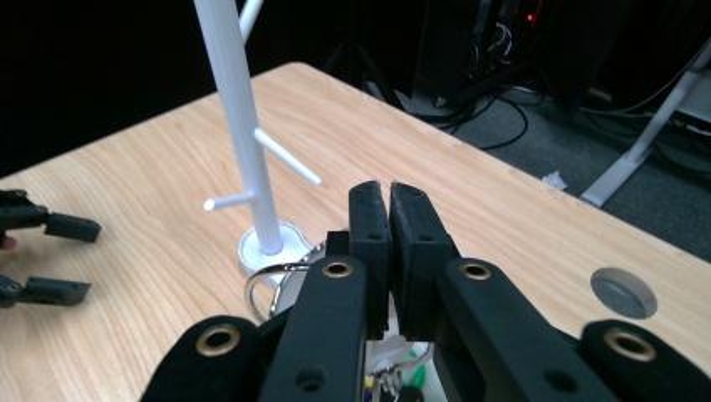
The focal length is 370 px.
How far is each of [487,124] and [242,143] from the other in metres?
1.55

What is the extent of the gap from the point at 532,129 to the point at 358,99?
51.88 inches

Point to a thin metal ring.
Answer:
[260, 278]

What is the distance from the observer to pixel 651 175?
4.563ft

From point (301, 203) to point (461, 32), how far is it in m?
1.27

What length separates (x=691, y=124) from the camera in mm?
1548

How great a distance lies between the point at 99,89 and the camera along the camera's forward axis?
826mm

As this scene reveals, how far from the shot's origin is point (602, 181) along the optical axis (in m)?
1.31

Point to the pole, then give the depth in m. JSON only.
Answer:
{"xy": [243, 126], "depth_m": 0.229}

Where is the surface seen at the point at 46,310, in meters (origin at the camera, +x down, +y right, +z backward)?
(0.090, -0.253, -0.297)

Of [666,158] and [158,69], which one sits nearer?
[158,69]

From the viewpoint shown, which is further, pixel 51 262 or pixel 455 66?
pixel 455 66

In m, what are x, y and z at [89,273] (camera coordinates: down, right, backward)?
(0.065, -0.236, -0.322)

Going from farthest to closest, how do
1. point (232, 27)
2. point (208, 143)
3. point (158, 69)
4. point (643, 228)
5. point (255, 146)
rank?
point (643, 228) > point (158, 69) > point (208, 143) > point (255, 146) > point (232, 27)

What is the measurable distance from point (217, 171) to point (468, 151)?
0.30m

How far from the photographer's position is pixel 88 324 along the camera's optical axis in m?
0.29

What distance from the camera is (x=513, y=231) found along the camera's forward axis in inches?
13.91

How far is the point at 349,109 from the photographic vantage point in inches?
19.92

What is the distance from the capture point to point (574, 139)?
60.52 inches
